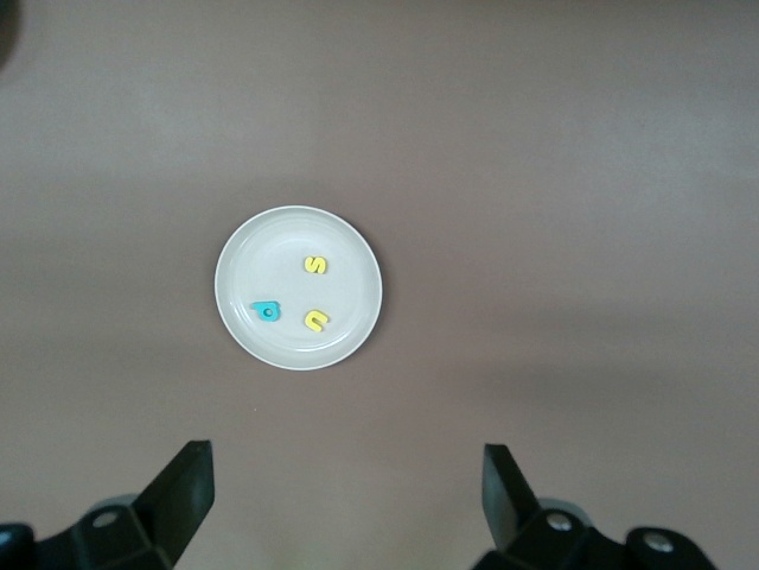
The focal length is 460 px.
fingertips to the beige plate located at [238, 254], forward component along the tool axis only?
1: 10.8 centimeters
2: 20.6 centimeters
3: 39.3 centimeters
Answer: 3
how far is the beige plate located at [238, 254] off the gripper centerline, left or right?
1: 15.7 centimeters right
2: 15.7 centimeters left
Answer: 2
In the gripper's own coordinates, how far up or down is the beige plate located at [238, 254] from its approach axis?
1: 5.3 centimeters down
2: 5.3 centimeters up
Answer: 2
